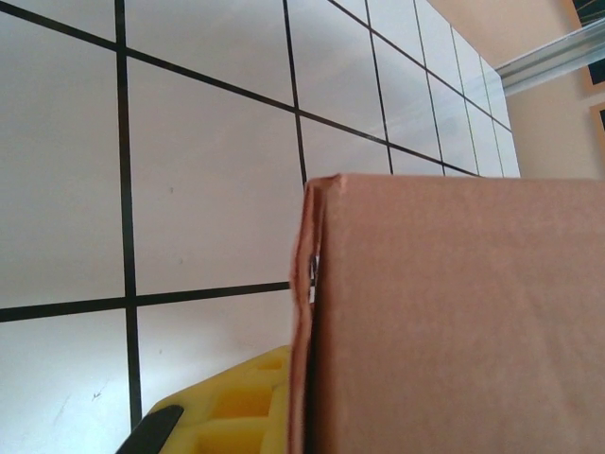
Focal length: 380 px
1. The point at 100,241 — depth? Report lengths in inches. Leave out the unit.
5.2
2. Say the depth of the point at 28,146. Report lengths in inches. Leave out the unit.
4.7
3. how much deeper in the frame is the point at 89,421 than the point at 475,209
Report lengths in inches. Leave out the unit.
2.0
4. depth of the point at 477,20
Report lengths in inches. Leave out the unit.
19.5
